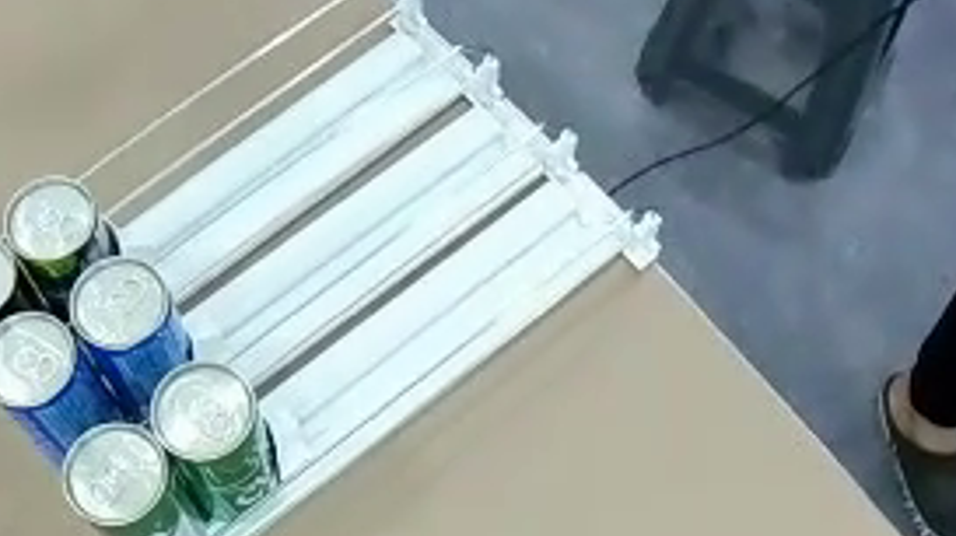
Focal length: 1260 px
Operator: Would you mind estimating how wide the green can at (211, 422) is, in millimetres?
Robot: That'd be about 46 millimetres.
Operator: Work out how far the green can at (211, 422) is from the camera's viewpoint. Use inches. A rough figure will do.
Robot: About 24 inches from the camera.
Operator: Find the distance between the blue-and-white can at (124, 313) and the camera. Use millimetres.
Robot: Maybe 632 millimetres.
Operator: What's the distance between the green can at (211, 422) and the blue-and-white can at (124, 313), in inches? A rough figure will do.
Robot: Around 3 inches.
